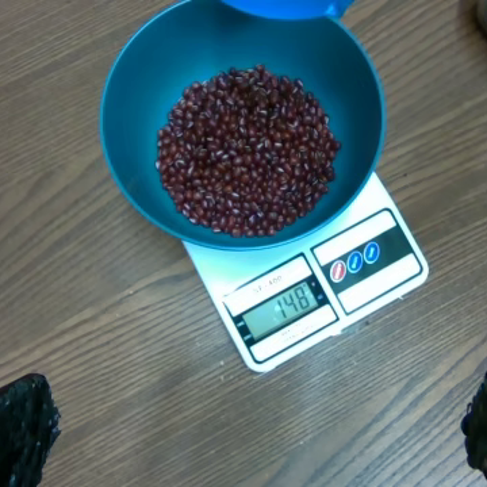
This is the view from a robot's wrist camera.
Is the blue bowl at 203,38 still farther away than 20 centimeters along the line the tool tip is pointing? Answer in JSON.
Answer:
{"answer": true}
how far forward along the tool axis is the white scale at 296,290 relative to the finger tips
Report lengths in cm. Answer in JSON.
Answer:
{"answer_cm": 20.3}
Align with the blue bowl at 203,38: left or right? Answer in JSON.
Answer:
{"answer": "left"}
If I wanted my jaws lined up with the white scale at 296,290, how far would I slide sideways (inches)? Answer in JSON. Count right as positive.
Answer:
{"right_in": 0.8}
